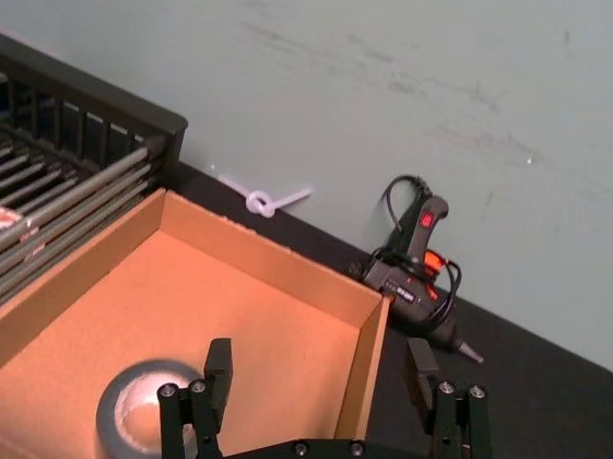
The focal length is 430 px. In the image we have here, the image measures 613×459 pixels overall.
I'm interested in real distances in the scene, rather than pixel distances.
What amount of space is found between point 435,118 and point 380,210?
9.9 centimetres

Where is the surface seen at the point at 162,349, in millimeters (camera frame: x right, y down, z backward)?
(-93, 77, -277)

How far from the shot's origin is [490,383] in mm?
352

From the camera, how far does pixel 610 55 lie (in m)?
0.296

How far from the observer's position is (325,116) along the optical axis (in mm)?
383

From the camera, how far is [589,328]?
40.0cm

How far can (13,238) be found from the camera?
8.39 inches

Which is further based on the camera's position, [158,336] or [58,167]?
[58,167]

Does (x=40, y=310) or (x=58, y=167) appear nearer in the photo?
(x=40, y=310)

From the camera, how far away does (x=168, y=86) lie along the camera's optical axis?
1.388 ft

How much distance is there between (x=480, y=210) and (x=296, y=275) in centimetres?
17.3

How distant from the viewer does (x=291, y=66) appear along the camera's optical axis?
0.372 m

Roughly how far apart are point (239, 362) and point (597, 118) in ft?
1.027

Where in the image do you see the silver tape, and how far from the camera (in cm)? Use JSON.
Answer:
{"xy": [139, 413], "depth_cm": 24.1}

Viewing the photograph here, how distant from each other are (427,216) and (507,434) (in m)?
0.174

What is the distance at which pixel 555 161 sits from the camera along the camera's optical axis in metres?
0.340

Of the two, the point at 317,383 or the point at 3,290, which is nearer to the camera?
the point at 3,290

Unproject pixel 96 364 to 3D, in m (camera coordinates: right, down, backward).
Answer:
(-0.125, 0.080, -0.255)
